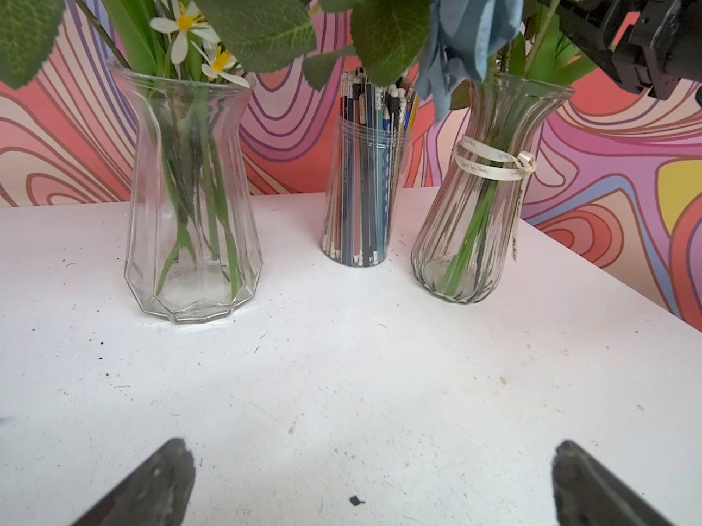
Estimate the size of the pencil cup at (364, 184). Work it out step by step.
Real span ≈ 14.5 cm
Edges: (350, 265), (375, 130)
Span in the image = √((375 − 350)² + (265 − 130)²) = 137 px
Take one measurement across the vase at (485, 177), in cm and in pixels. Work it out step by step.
Real span ≈ 21.1 cm
Edges: (439, 296), (525, 78)
Span in the image = √((525 − 439)² + (296 − 78)²) = 234 px
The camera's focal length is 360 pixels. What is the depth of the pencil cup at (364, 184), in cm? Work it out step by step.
Distance from the camera = focal length × real span ÷ span in the image = 360 × 14.5 ÷ 137 = 38.1 cm
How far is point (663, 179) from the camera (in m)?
0.52
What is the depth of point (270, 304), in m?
0.35
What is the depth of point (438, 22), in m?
0.12
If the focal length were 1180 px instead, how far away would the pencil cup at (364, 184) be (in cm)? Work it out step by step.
Distance from the camera = focal length × real span ÷ span in the image = 1180 × 14.5 ÷ 137 = 124.9 cm
